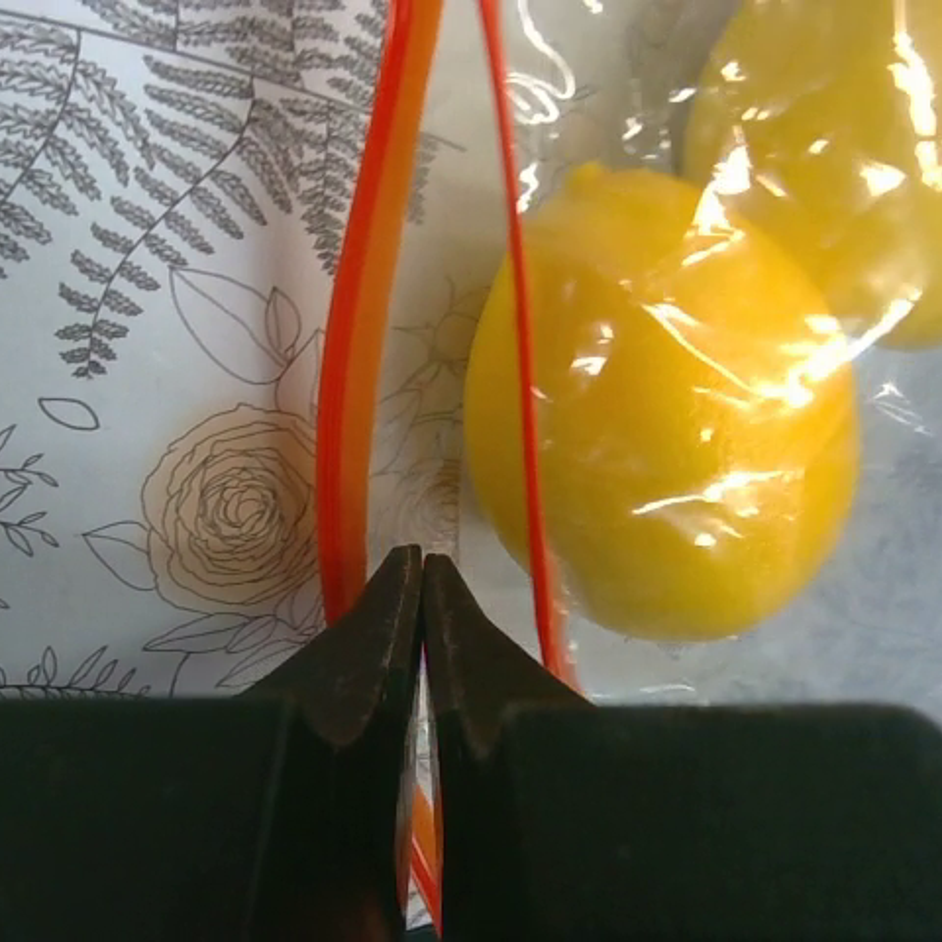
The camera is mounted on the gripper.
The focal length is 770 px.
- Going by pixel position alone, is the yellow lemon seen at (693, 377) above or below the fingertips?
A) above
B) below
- A
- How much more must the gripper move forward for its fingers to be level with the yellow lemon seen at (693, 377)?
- 0.9 cm
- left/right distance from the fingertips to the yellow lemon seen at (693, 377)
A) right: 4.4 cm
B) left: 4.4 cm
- A
